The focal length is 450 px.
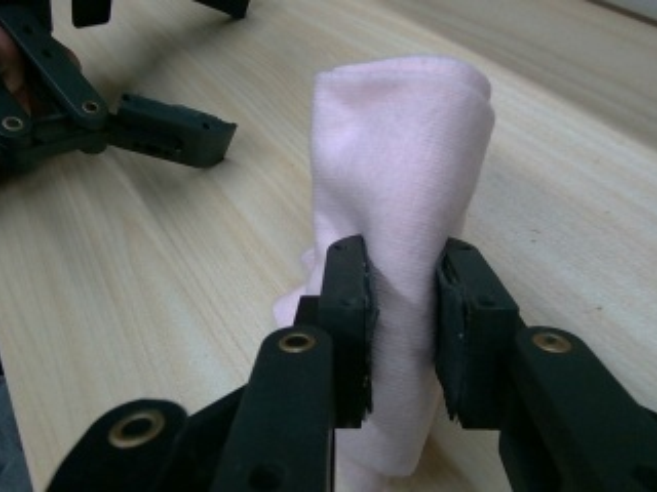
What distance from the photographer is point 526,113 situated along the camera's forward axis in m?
0.147

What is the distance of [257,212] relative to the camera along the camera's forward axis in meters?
0.168

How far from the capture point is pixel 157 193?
19.1 centimetres

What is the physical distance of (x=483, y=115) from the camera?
7.8cm

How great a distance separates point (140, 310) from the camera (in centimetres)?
16.6

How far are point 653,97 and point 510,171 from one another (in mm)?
51

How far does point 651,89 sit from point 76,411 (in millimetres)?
216

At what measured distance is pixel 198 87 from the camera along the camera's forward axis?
0.709ft

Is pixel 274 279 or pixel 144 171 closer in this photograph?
pixel 274 279

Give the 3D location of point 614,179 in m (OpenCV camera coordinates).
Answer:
(0.085, -0.020, 0.127)

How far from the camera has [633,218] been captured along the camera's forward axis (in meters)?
0.120

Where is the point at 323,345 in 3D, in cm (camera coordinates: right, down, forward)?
(-0.1, 1.5, 6.6)

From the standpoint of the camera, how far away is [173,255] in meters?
0.172

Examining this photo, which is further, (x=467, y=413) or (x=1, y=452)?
(x=1, y=452)

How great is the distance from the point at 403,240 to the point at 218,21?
20.6cm

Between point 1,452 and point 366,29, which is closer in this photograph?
point 366,29

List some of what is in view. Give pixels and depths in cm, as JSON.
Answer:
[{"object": "pink cloth", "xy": [403, 154], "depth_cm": 7.7}]

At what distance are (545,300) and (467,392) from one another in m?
0.061
